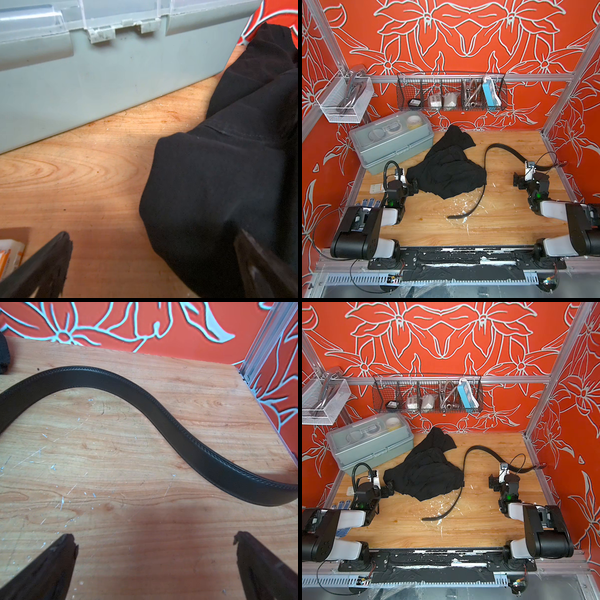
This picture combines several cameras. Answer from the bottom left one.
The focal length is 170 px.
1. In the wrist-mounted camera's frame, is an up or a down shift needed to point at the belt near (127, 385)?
up
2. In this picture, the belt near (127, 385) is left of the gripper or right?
left
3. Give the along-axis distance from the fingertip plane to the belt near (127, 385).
21 cm
